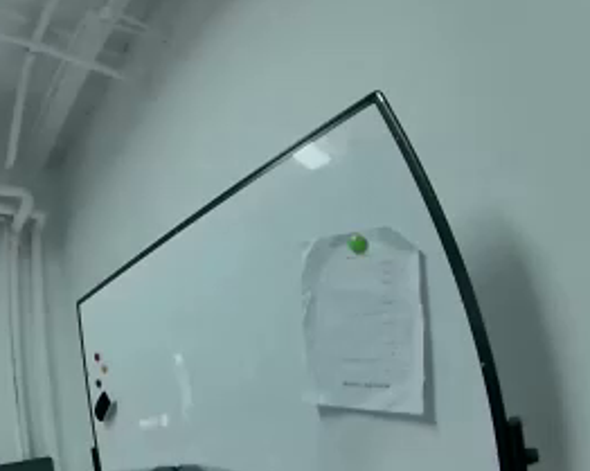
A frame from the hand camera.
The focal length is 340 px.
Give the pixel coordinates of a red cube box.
Not in view.

290 centimeters: is point (66, 384) farther than that from the camera? Reply YES or NO.
NO.

Can you tell how far point (442, 194) is from the camera in cm?
84.0

Ranking point (25, 397) and the sheet at (368, 323) by distance from the camera, which comes out farther?
point (25, 397)

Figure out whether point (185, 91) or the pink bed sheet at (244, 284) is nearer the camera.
Can't see any pink bed sheet.

